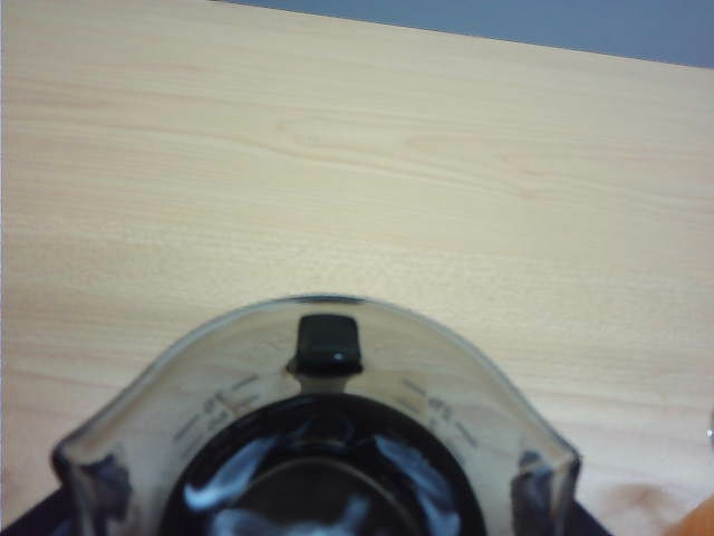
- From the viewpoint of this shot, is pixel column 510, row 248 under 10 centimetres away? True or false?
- false
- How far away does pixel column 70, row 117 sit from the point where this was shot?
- 23 centimetres
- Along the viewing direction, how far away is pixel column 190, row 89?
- 27 centimetres
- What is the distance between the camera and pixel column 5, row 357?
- 14 centimetres
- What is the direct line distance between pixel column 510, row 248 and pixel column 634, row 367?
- 6 centimetres
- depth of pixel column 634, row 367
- 16 centimetres
